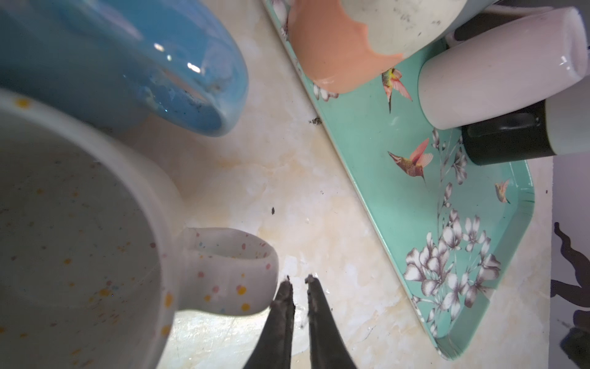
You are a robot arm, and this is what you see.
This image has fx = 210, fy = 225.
Depth to the spot at pixel x=430, y=247, please. No need to be exact.
24cm

Give the depth of the spot at pixel x=435, y=154 relative to the camera. No need to be exact.
25cm

need distance the spot at pixel x=530, y=140 to the spot at pixel x=503, y=213
No need to be exact.
15cm

Please determine how far apart the spot at pixel x=87, y=232 and the spot at pixel x=289, y=96 are. No need to be exact.
15cm

Can you tell how far the spot at pixel x=289, y=96 is from the camera? No need to be exact.
17cm

The spot at pixel x=503, y=213 is less than 80cm from camera, true? Answer yes or no.
yes

